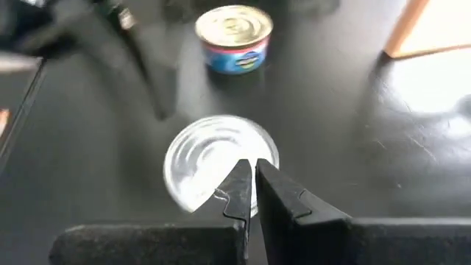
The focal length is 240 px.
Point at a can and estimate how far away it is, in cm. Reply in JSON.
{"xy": [234, 26], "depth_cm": 27.5}
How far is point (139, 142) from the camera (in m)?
0.235
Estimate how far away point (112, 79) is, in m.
0.292
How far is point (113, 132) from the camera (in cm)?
24.3
